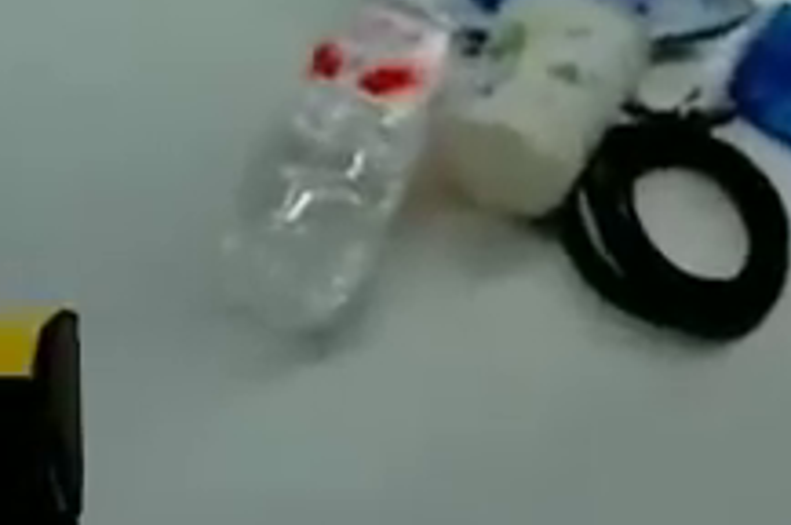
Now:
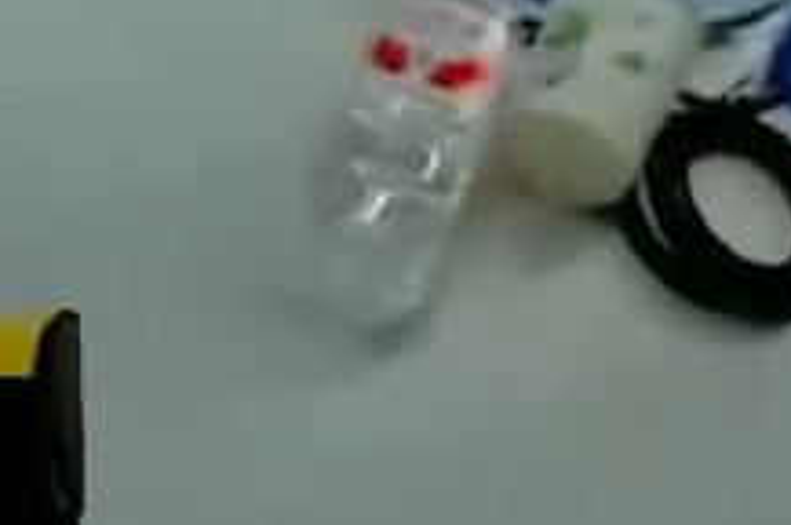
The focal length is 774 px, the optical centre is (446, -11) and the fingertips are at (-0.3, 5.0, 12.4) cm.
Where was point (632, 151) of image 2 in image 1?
[570, 160]
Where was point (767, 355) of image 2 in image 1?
[712, 370]
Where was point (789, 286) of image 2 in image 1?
[735, 301]
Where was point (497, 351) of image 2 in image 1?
[437, 358]
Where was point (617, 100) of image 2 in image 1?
[555, 110]
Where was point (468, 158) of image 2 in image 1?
[401, 165]
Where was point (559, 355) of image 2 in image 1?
[490, 363]
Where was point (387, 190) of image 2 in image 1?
[312, 191]
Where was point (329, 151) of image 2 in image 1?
[263, 156]
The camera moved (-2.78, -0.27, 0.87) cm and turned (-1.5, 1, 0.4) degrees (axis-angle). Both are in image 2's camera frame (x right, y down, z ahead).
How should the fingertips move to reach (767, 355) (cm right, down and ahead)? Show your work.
In image 1: (712, 370)
Lens distortion: too large to triangulate
Estimated depth ≈ 26.3 cm
Right of the camera ≈ 12.7 cm
Down from the camera ≈ 14.5 cm
From the fingertips = (right, down, depth) − fingertips = (12.7, 14.5, 26.3) − (-0.3, 5.0, 12.4) = (13.0, 9.5, 13.9) cm
If I closed now, would that point be between the fingertips? no
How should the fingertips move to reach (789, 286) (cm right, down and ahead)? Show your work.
In image 1: (735, 301)
Lens distortion: too large to triangulate
Estimated depth ≈ 28.1 cm
Right of the camera ≈ 14.1 cm
Down from the camera ≈ 12.3 cm
From the fingertips = (right, down, depth) − fingertips = (14.1, 12.3, 28.1) − (-0.3, 5.0, 12.4) = (14.4, 7.3, 15.7) cm
If I closed now, would that point be between the fingertips? no
